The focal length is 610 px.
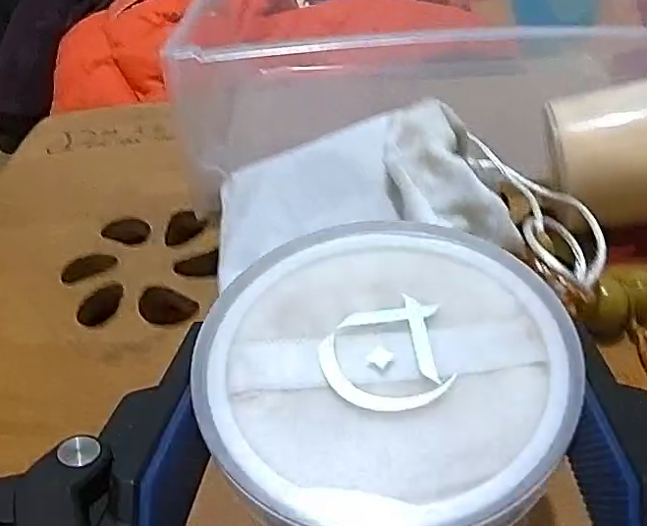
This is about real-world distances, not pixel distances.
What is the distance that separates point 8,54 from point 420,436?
1.006 m

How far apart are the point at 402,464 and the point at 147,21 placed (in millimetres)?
444

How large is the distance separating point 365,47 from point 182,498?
0.180 metres

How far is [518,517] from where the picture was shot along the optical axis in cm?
8.5

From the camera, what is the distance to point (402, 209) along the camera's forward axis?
175 millimetres

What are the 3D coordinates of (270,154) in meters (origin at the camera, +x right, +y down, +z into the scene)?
(-0.022, -0.045, 0.249)

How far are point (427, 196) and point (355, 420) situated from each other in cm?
9.5

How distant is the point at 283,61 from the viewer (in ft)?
0.718

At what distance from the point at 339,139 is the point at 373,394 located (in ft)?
0.457

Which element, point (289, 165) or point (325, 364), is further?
point (289, 165)

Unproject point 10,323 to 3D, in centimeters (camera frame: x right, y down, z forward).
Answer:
(-12.8, 2.8, 22.2)

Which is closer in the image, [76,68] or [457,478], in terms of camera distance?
[457,478]

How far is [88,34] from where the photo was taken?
473 millimetres

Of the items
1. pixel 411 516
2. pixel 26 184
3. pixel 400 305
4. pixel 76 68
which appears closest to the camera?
pixel 411 516

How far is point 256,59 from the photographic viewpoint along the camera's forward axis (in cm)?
21.7

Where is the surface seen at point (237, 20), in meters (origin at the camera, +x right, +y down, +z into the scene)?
(-0.055, -0.146, 0.345)

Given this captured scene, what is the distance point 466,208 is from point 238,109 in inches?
4.30

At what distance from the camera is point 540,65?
0.226 meters

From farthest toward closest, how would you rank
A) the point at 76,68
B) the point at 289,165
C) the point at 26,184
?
the point at 76,68 > the point at 26,184 > the point at 289,165

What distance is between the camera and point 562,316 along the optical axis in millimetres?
97

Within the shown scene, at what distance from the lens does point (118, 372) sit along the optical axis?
0.200 m

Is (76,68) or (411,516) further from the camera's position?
(76,68)

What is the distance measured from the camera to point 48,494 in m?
0.071
